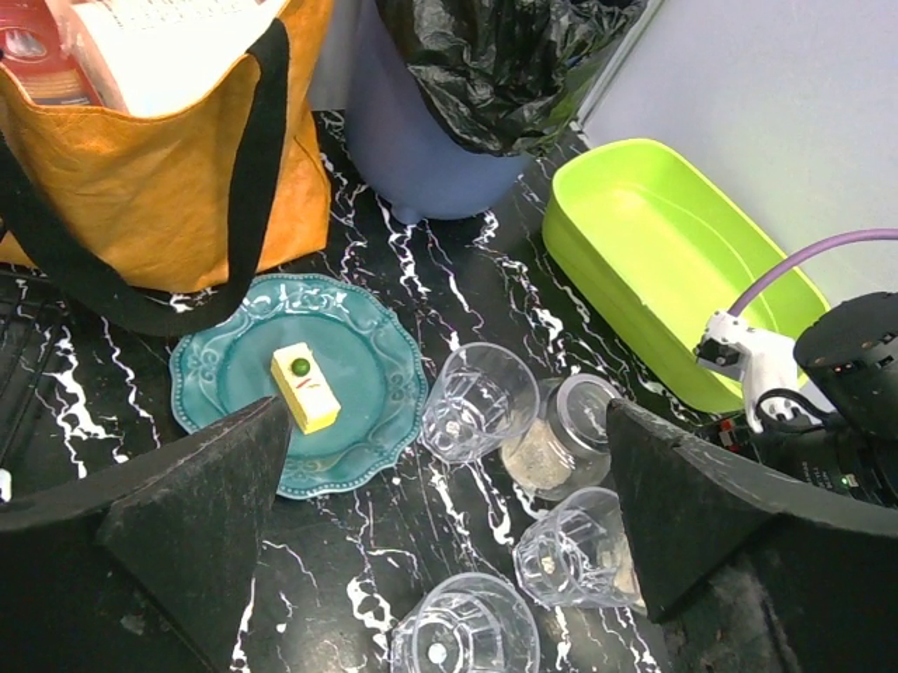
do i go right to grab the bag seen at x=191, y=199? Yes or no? no
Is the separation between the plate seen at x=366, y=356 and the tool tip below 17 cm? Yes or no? no
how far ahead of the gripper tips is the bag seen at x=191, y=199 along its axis 0.238 m
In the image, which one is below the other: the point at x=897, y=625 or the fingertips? the point at x=897, y=625
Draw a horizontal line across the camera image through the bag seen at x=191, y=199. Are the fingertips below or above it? below
